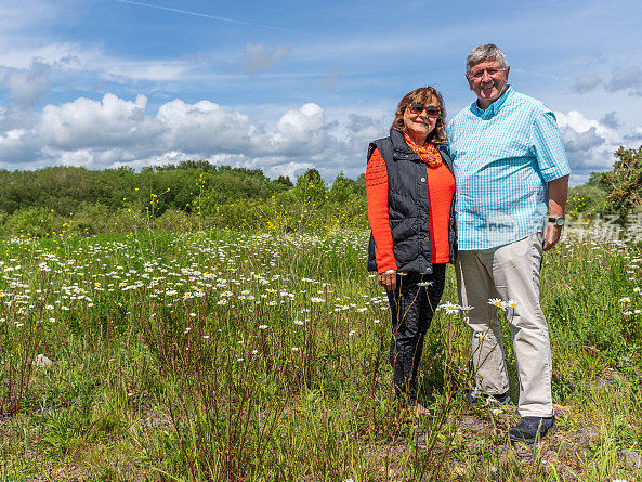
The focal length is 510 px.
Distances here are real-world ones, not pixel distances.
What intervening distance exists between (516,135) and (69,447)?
3.06 m

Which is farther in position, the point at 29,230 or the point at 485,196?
the point at 29,230

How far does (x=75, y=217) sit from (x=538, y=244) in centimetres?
2522

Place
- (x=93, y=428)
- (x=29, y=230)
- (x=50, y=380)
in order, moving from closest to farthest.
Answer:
(x=93, y=428)
(x=50, y=380)
(x=29, y=230)

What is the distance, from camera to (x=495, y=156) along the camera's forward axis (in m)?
2.98

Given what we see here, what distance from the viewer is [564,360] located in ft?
13.6

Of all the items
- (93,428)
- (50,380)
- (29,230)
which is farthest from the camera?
(29,230)

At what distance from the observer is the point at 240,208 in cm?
1625

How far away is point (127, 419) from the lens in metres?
3.00

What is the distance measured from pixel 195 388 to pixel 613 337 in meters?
3.39

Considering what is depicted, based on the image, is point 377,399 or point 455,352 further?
point 455,352

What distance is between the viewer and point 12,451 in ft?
8.76

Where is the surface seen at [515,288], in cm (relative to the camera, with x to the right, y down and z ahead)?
(112, 27, 301)

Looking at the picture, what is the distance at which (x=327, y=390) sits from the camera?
344 centimetres

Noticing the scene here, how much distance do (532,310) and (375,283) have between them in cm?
319

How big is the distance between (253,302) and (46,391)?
1.61m

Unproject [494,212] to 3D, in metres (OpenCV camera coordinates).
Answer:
(0.99, -0.16, 2.99)

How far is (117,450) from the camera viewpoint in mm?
2733

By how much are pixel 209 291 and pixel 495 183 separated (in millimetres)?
2868

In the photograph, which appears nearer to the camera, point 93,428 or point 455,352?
point 93,428

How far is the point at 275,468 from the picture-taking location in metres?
2.45

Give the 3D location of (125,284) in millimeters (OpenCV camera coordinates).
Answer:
(-2023, 447, 5176)

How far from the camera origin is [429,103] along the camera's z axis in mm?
3014
